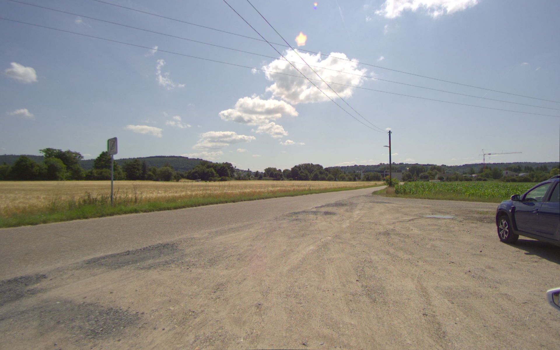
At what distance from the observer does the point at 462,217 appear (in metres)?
11.1

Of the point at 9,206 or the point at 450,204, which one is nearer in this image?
the point at 9,206

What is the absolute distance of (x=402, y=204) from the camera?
16.0 m

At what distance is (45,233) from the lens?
22.0 feet

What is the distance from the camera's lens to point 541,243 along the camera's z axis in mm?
6998

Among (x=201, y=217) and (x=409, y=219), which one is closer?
(x=201, y=217)

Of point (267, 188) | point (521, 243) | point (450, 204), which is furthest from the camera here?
point (267, 188)

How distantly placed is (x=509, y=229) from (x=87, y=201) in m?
13.3

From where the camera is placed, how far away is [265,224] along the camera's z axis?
346 inches

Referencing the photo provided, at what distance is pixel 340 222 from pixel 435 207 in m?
7.51

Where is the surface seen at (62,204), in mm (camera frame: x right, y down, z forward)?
(-7909, 962, 10330)

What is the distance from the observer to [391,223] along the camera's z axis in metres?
9.68

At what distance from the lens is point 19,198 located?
10.4 metres

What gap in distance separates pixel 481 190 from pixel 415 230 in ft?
54.7

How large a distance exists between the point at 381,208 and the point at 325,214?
13.8ft

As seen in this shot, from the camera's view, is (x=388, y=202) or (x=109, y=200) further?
(x=388, y=202)

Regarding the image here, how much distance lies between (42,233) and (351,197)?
1745 cm

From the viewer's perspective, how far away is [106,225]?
7.76m

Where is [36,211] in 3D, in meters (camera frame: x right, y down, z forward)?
(-8.13, 1.09, 9.49)

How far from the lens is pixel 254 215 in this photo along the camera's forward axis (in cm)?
1087

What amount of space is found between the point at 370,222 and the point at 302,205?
18.4 feet

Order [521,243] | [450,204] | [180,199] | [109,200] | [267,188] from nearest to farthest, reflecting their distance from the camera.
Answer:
1. [521,243]
2. [109,200]
3. [180,199]
4. [450,204]
5. [267,188]

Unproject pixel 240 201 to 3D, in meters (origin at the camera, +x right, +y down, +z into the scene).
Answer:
(-2.35, 1.30, 16.08)
